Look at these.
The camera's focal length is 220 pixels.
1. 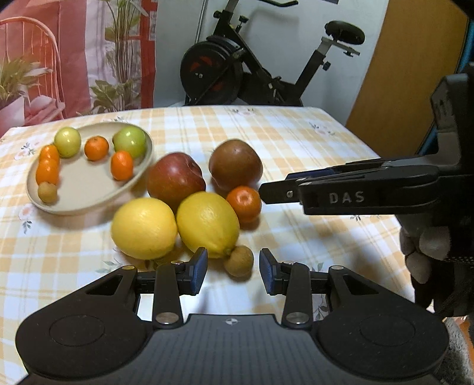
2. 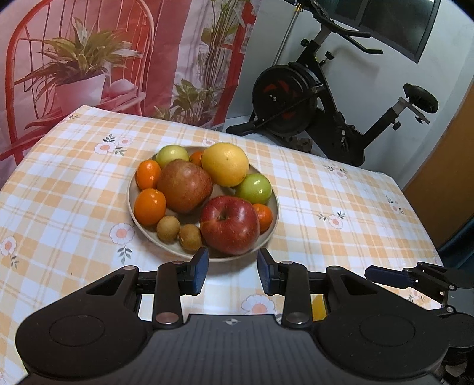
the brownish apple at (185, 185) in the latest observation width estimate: 0.054m
